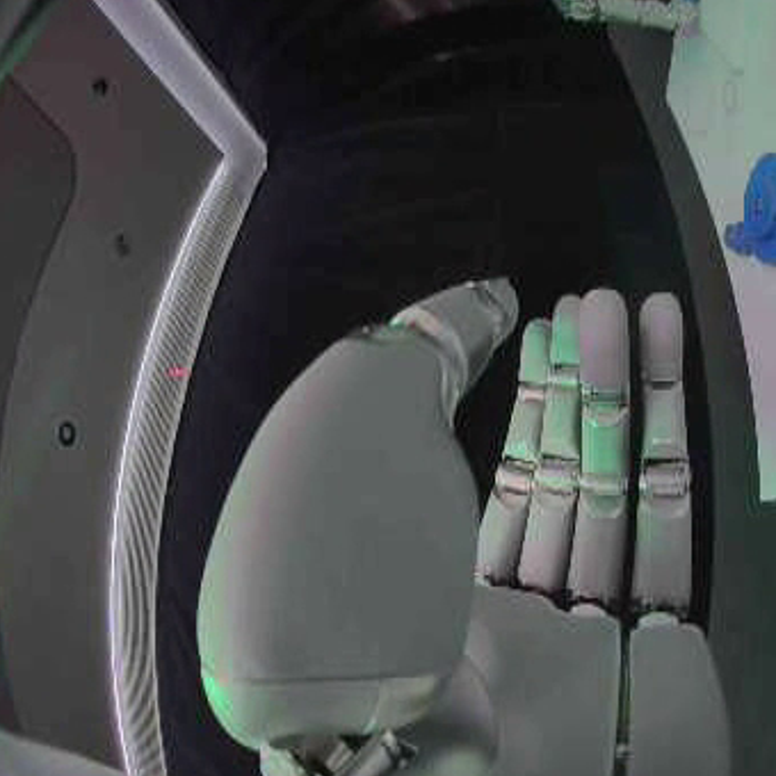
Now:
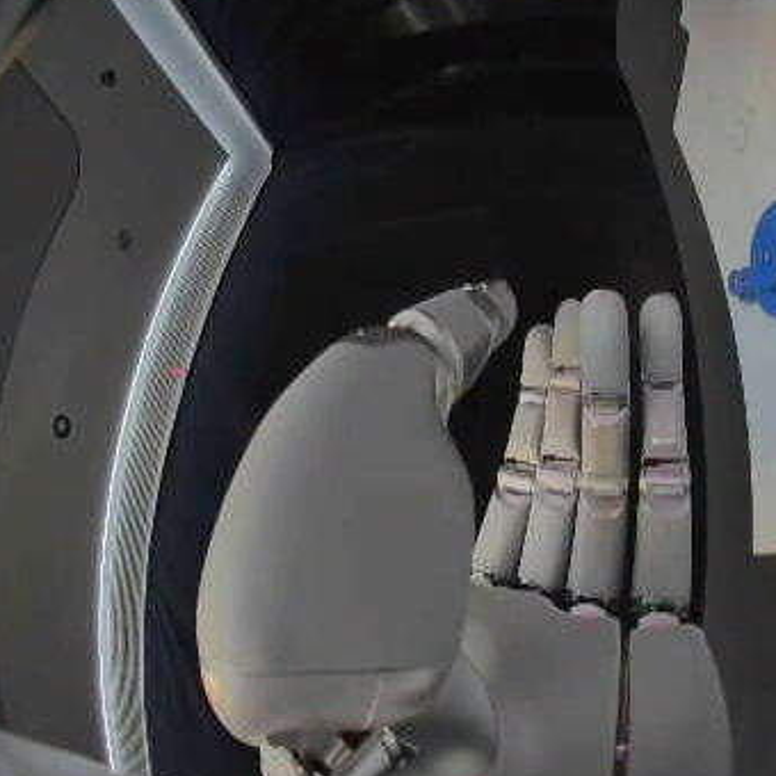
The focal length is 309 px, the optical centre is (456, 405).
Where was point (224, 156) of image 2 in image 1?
[219, 155]
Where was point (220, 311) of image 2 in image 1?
[220, 311]
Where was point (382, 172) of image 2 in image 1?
[377, 162]
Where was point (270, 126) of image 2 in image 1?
[263, 123]
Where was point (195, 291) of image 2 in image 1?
[194, 292]
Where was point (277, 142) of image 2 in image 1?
[271, 138]
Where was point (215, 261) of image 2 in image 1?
[214, 261]
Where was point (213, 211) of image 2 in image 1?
[209, 212]
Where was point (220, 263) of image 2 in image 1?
[218, 263]
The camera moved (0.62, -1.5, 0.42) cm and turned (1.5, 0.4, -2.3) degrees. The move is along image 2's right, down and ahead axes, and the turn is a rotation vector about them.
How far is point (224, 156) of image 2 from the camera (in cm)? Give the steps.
Match in image 1: (219, 155)
Lens distortion: too large to triangulate
Depth: about 120.0 cm
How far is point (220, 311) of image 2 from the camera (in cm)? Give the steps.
Match in image 1: (220, 311)
Lens distortion: too large to triangulate
Depth: about 121.7 cm
